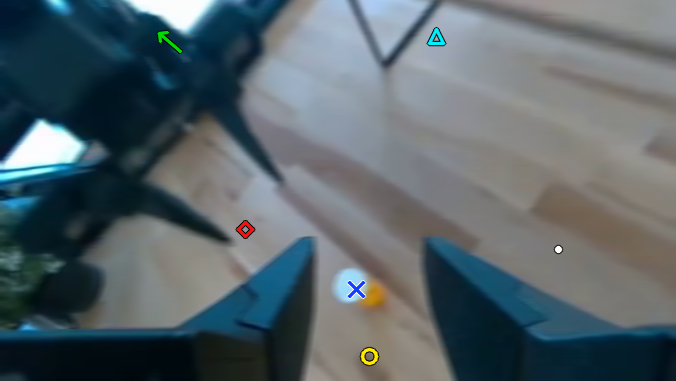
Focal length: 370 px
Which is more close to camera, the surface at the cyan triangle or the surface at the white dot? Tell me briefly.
The surface at the white dot is closest.

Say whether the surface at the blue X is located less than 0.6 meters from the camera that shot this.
Yes.

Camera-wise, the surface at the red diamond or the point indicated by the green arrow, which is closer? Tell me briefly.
The point indicated by the green arrow.

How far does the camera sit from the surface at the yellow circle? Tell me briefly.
Around 0.338 meters.

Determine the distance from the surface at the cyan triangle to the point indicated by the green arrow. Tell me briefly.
Just about 0.335 meters.

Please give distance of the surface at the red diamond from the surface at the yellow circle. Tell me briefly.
Best guess: 0.208 meters.

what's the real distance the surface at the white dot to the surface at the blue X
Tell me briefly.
I'd say 0.172 meters.

